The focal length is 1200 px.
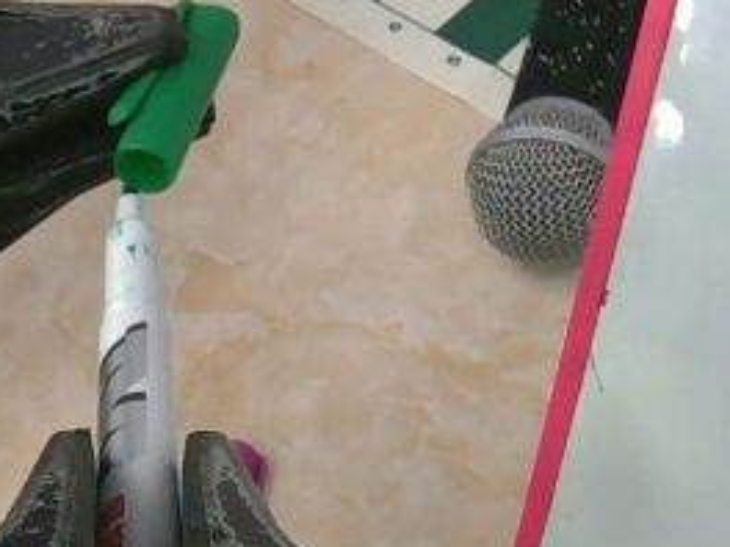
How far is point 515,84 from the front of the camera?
43.3 cm

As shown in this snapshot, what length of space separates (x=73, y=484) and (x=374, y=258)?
0.33m

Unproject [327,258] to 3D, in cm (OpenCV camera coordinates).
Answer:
(-1.6, -0.6, 45.0)

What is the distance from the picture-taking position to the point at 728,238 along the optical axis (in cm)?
24.8

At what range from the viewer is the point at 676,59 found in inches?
9.80

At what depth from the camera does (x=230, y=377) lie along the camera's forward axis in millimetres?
431

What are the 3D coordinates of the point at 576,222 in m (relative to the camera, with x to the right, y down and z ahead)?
(0.064, -0.016, 0.388)

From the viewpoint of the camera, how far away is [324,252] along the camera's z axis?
0.45 metres

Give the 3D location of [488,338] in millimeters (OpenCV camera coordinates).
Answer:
(39, 22, 409)

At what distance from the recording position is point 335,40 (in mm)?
522

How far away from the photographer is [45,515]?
0.338 feet

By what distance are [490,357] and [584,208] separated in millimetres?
58

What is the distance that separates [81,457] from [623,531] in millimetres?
176

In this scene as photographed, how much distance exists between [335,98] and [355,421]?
0.509ft

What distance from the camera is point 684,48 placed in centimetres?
24.8

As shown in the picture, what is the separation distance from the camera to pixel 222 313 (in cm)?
44.9
